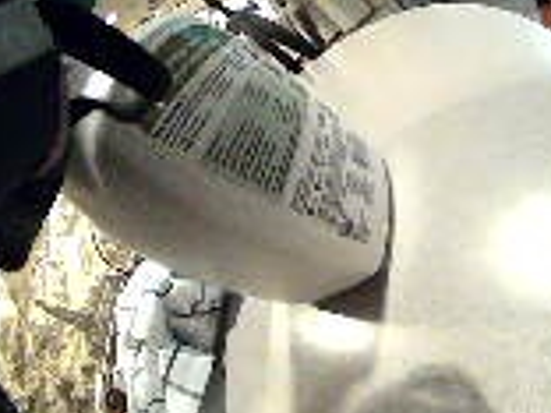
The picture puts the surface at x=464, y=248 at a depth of 0.078 m.
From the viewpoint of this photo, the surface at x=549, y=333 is 0.041 m away.
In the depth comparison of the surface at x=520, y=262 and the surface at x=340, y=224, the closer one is the surface at x=520, y=262.
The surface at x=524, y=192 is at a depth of 0.063 m.
